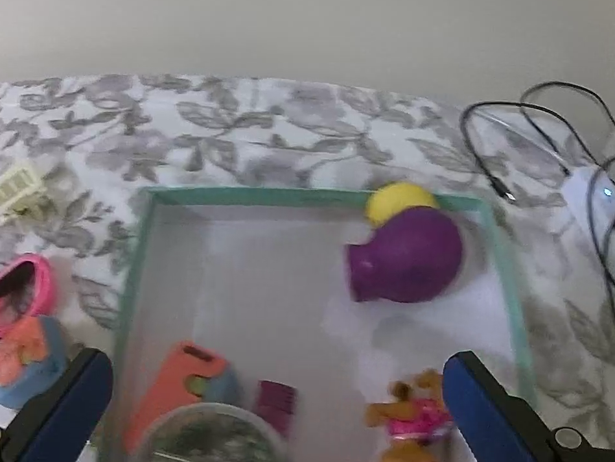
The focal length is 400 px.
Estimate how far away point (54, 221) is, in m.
0.272
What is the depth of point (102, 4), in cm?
34.6
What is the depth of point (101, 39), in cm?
38.0
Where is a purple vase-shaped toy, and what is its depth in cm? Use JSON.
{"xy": [407, 258], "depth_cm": 19.9}
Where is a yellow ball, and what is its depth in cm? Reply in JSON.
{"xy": [400, 201], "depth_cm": 22.3}
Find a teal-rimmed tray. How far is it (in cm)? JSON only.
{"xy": [504, 258], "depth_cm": 22.0}
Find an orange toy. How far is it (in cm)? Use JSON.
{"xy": [180, 381], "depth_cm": 18.8}
